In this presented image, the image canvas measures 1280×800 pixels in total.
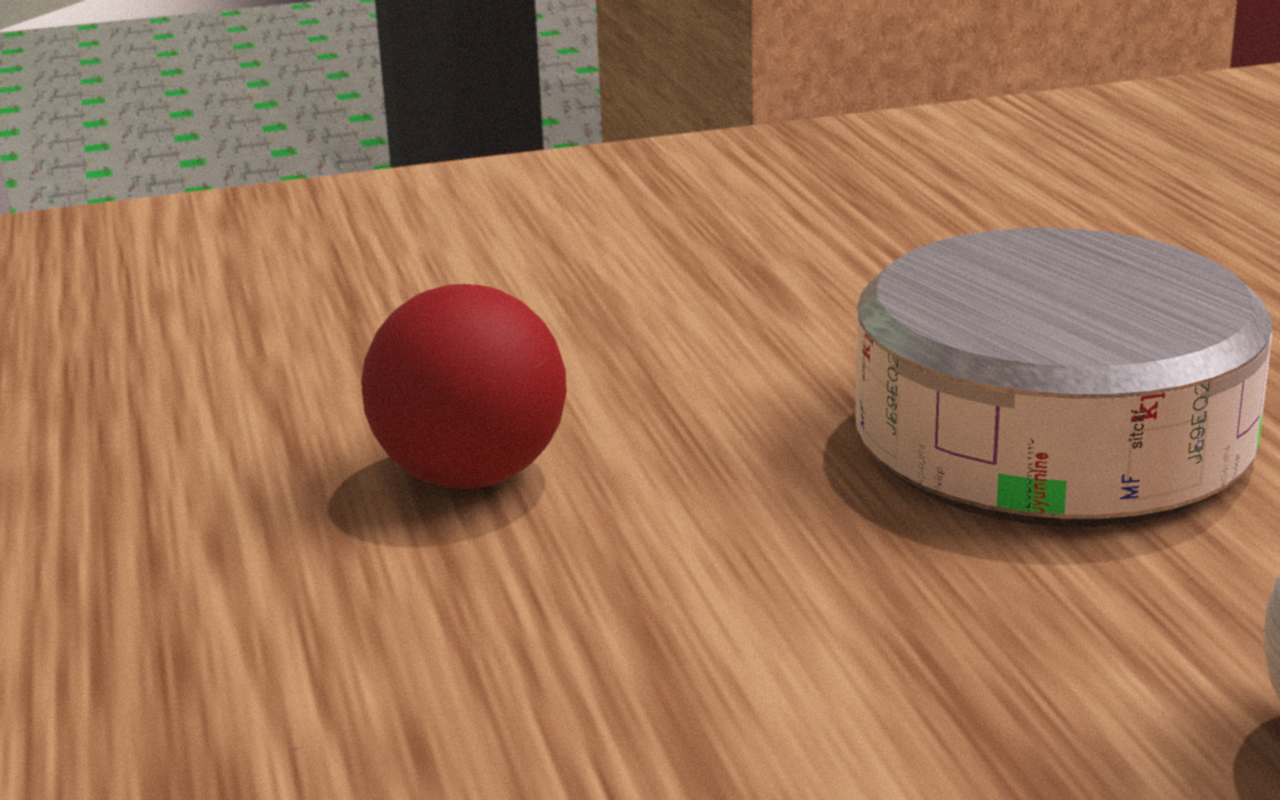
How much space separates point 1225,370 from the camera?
14.34 inches

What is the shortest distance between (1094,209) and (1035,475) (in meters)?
0.195

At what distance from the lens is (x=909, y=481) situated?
1.262ft

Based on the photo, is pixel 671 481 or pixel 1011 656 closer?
pixel 1011 656

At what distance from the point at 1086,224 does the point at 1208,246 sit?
0.035m

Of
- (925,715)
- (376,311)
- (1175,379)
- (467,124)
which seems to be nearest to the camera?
(925,715)

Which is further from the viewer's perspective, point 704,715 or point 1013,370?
point 1013,370

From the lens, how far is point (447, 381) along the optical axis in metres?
0.372

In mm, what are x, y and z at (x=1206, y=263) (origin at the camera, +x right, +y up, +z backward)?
(122, 29, -405)

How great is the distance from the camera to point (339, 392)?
1.457 ft

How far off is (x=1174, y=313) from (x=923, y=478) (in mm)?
61

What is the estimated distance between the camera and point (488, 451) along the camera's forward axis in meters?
0.378

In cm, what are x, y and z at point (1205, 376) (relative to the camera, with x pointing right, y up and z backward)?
(10.9, 0.5, -36.2)

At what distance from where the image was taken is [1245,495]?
15.09 inches

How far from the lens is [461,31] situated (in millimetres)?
3007

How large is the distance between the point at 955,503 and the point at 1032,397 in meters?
0.031

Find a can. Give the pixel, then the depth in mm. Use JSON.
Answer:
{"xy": [1061, 375], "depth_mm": 359}

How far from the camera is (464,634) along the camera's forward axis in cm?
34.5
